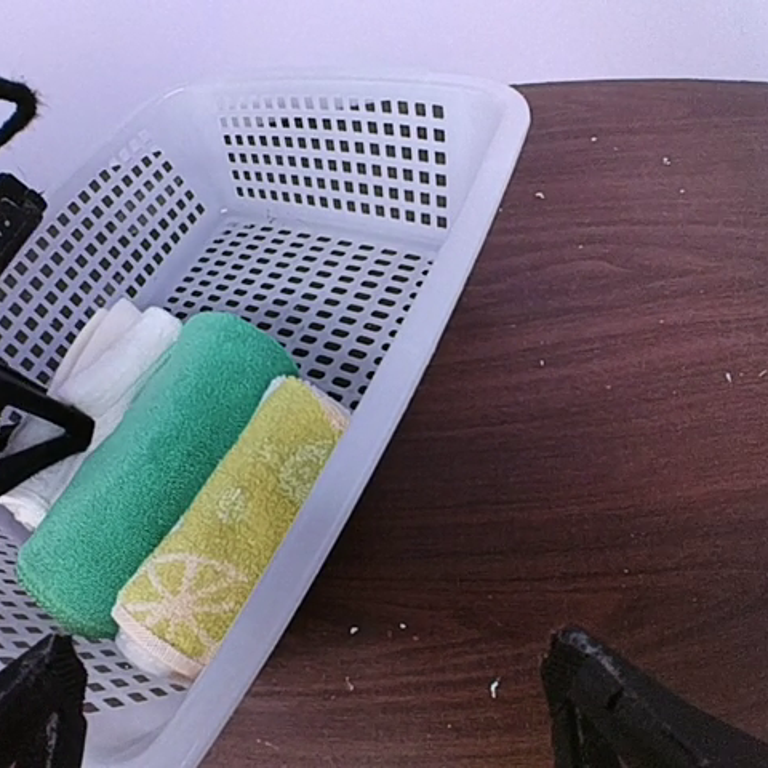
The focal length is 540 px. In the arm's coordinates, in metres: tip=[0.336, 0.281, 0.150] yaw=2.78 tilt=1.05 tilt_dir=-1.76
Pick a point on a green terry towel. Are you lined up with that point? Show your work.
Green terry towel: at (136, 484)
Spot straight below the gripper: (411, 690)
Gap right in the picture ~ -0.090 m
Gap up in the picture ~ 0.076 m
Picture right, in the arm's axes = (cos(yaw), sin(yaw)) = (cos(2.78), sin(2.78)) = (-0.935, 0.354)
Picture up, in the arm's axes = (-sin(yaw), cos(yaw)) = (-0.354, -0.935)
Move = gap right * picture right + gap up * picture up = -0.090 * (-0.935, 0.354) + 0.076 * (-0.354, -0.935) = (0.057, -0.103) m
New position = tip + move = (0.336, 0.281) + (0.057, -0.103) = (0.393, 0.178) m
Distance to move = sqrt(0.057**2 + (-0.103)**2) = 0.118 m
Lined up (within 0.02 m)? 0.118 >= 0.02, so no
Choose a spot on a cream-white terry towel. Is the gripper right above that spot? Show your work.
Cream-white terry towel: at (119, 359)
Spot straight below the gripper: (411, 690)
Gap right in the picture ~ -0.122 m
Gap up in the picture ~ 0.153 m
Picture right, in the arm's axes = (cos(yaw), sin(yaw)) = (cos(2.78), sin(2.78)) = (-0.935, 0.354)
Picture up, in the arm's axes = (-sin(yaw), cos(yaw)) = (-0.354, -0.935)
Move = gap right * picture right + gap up * picture up = -0.122 * (-0.935, 0.354) + 0.153 * (-0.354, -0.935) = (0.060, -0.186) m
New position = tip + move = (0.336, 0.281) + (0.060, -0.186) = (0.396, 0.095) m
Distance to move = sqrt(0.060**2 + (-0.186)**2) = 0.195 m
Lined up (within 0.02 m)? 0.195 >= 0.02, so no
